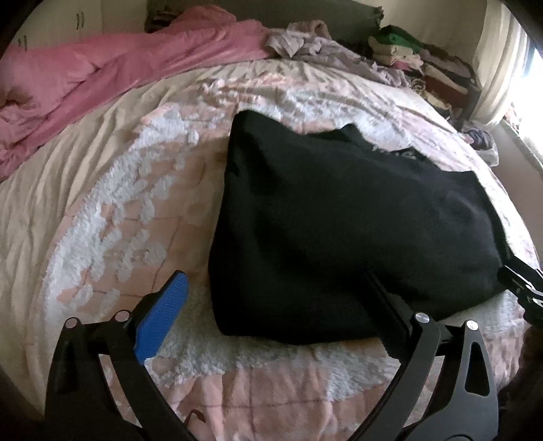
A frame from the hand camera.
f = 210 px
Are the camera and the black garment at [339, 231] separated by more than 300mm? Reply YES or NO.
NO.

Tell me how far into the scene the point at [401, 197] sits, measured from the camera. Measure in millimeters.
Its depth is about 179mm.

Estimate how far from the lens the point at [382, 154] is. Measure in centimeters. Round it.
It's roughly 24cm from the lens.

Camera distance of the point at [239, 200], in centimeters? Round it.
I'd estimate 15cm.

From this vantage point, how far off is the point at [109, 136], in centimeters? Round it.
It's about 25cm away.

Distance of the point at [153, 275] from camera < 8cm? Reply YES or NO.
NO.

